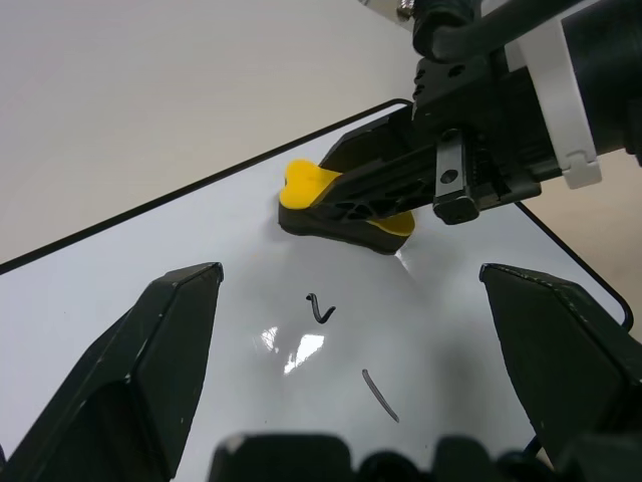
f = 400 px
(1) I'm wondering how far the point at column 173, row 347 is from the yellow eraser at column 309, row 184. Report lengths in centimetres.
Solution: 13.5 centimeters
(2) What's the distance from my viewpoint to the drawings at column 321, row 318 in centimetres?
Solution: 18.4 centimeters
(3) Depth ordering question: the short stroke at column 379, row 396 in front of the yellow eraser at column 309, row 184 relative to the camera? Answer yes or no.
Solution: Yes
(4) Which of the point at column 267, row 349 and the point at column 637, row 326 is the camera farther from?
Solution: The point at column 637, row 326
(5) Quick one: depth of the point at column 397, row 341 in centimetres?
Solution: 18.0 centimeters
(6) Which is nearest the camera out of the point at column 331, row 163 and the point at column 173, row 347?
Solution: The point at column 173, row 347
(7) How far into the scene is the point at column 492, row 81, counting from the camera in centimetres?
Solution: 12.1 centimeters
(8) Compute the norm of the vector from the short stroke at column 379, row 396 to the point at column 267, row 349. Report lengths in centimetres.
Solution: 5.2 centimeters
